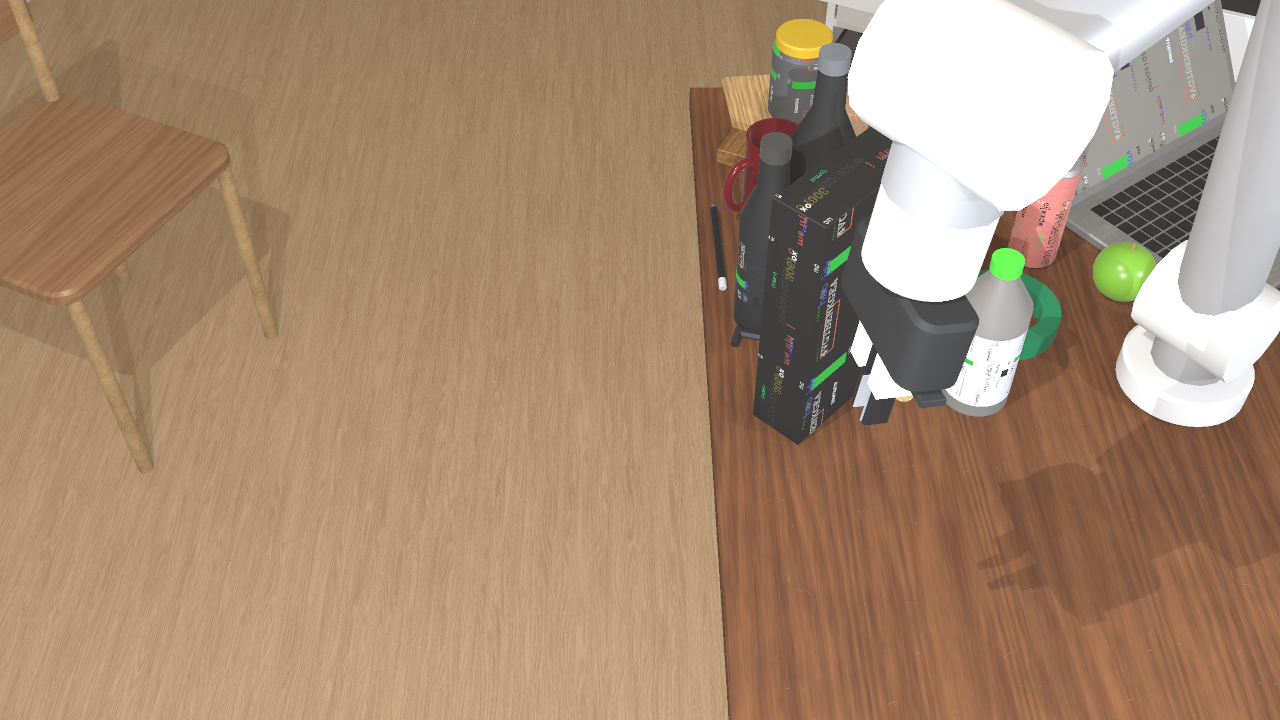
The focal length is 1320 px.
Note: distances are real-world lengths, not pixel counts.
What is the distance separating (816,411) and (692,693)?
0.963 meters

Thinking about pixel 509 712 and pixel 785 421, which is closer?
pixel 785 421

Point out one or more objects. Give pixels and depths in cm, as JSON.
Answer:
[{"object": "jar", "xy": [795, 67], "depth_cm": 157.9}, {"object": "pen", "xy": [718, 248], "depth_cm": 148.0}]

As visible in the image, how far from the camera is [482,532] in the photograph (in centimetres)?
233.1

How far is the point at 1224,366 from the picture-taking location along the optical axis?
123.3 centimetres

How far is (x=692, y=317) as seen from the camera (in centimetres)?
269.9

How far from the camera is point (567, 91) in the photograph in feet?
10.633

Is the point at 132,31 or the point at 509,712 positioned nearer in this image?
the point at 509,712

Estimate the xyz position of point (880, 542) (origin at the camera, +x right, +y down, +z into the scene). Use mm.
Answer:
(221, 168, 1215)

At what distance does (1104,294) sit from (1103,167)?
0.649 feet

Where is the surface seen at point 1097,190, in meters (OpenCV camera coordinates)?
(0.533, -0.198, 1.541)

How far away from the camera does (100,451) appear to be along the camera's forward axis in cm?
246.1

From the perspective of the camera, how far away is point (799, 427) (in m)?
1.275

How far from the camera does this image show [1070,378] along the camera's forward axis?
1.355 metres

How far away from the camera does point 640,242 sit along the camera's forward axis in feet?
9.376

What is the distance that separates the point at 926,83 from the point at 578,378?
1.910m

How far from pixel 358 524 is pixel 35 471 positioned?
0.623 meters

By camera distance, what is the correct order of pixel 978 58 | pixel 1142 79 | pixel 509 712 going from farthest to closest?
pixel 509 712
pixel 1142 79
pixel 978 58
